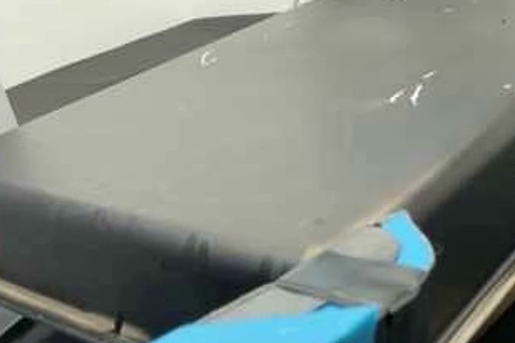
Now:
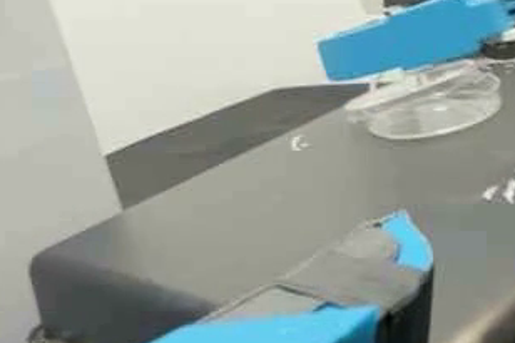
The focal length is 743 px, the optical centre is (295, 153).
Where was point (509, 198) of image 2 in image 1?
[413, 101]
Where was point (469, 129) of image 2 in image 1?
[379, 41]
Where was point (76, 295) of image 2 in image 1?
out of view
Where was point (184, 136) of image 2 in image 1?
[99, 67]
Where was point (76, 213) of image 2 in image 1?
out of view
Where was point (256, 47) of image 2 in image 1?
out of view
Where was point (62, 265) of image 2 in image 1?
out of view
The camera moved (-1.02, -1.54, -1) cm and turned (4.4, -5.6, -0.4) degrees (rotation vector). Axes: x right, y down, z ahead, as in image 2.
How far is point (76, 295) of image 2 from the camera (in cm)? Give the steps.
In image 1: out of view, so can't triangulate
Estimated depth: about 35.0 cm
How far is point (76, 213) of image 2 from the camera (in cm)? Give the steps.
In image 1: out of view, so can't triangulate
Estimated depth: about 42.8 cm
